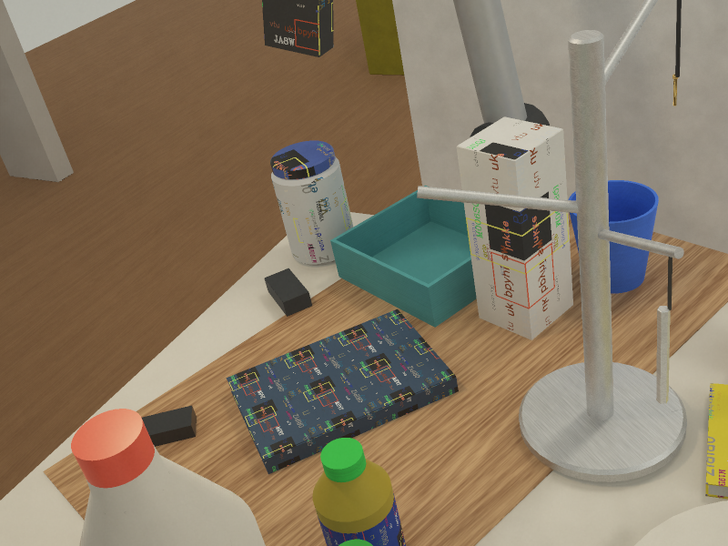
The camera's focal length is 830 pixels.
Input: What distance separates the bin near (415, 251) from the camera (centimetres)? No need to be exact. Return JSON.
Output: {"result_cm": 101}
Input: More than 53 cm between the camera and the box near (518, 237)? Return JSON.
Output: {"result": true}
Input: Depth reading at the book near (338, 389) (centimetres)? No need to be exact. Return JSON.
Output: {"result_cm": 79}
